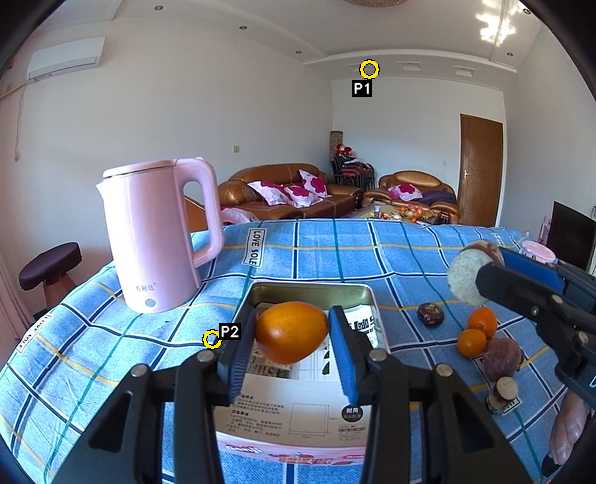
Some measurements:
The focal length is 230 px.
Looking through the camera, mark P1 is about 117.3 in away.
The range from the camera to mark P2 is 9.6 in.
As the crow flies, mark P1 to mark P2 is 185.9 in.
